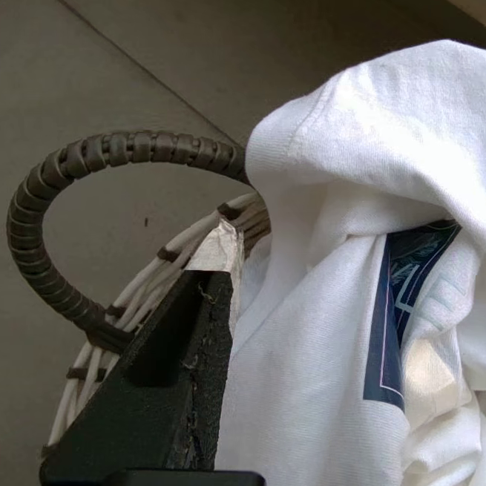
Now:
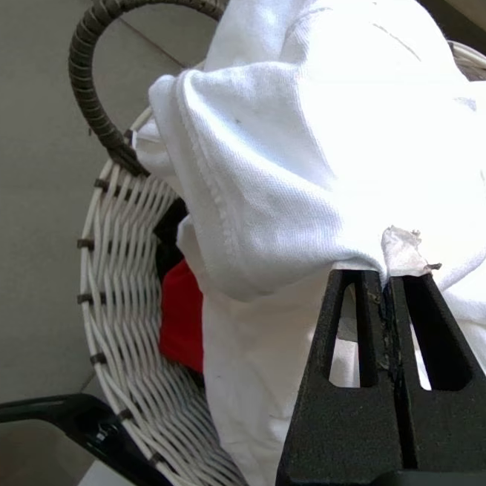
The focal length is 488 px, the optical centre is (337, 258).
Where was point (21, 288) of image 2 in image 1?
[64, 385]
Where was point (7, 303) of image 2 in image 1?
[49, 400]
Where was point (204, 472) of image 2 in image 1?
out of view
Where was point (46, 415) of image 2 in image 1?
out of view
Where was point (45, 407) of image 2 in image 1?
out of view
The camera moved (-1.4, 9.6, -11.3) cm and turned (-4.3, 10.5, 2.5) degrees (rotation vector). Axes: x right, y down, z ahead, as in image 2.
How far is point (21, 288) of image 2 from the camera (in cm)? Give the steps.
Same point in image 1: (64, 385)
Lens distortion: small
Without the rotation = (64, 385) rotated by (4.3, -10.5, -2.5) degrees = (-55, 376)
Parallax in y = 376 - 288 = 88 px
Pixels from centre = 376 - 258 = 118 px
Depth = (focal length · move down - pixels from centre · move ahead) / parallax = (488 · 9.6 - 118 · (-11.3)) / 88 = (4684.8 - (-1333.4)) / 88 = 6018.2 / 88 = 68.4 cm
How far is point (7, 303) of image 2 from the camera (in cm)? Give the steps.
Same point in image 1: (49, 400)
Lens distortion: small
Without the rotation = (49, 400) rotated by (4.3, -10.5, -2.5) degrees = (-73, 393)
Parallax in y = 393 - 303 = 90 px
Pixels from centre = 393 - 258 = 135 px
Depth = (focal length · move down - pixels from centre · move ahead) / parallax = (488 · 9.6 - 135 · (-11.3)) / 90 = (4684.8 - (-1525.5)) / 90 = 6210.3 / 90 = 69.0 cm
